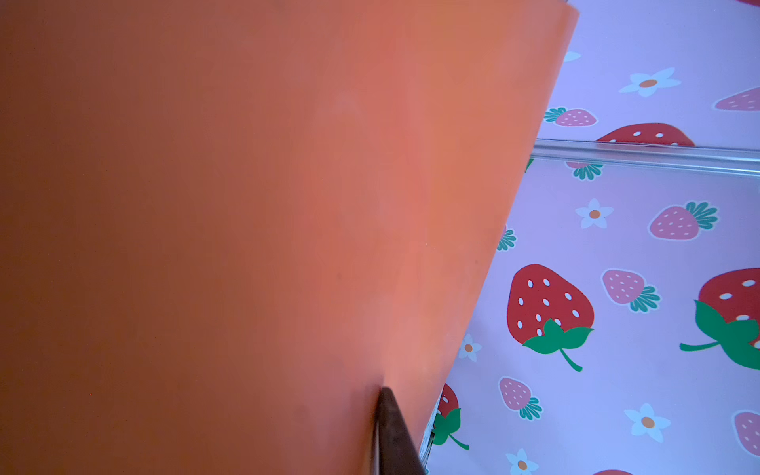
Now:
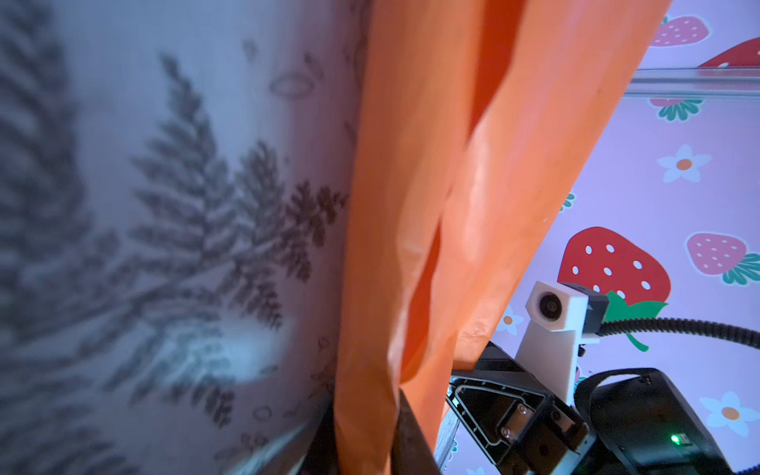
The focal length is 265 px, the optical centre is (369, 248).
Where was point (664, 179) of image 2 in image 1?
[581, 225]
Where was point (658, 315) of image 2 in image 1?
[587, 339]
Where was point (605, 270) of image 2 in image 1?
[544, 301]
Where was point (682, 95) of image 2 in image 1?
[588, 161]
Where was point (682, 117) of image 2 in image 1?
[590, 177]
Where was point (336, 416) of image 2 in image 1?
moved
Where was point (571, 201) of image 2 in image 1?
[513, 241]
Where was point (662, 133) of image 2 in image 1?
[577, 189]
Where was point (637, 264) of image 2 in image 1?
[567, 295]
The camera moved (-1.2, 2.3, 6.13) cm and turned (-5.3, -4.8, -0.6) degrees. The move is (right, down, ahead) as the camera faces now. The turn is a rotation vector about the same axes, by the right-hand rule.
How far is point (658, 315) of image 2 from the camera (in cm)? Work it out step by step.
In image 1: (587, 339)
Lens distortion: small
With the camera's turn undone = (587, 339) rotated by (5.3, 4.8, 0.6) degrees = (619, 321)
Shift in x = 619 - 658 = -39 px
Pixels from centre = 619 - 369 = 250 px
Depth = (focal length * move right - pixels from centre * move ahead) / shift = (265 * (-1.2) - 250 * 6.13) / (-39) = (-318 - 1532.5) / (-39) = -1850.5 / (-39) = 47.4 cm
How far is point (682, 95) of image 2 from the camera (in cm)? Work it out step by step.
In image 1: (588, 161)
Lens distortion: small, but non-square pixels can throw off triangulation
Depth ~ 46.8 cm
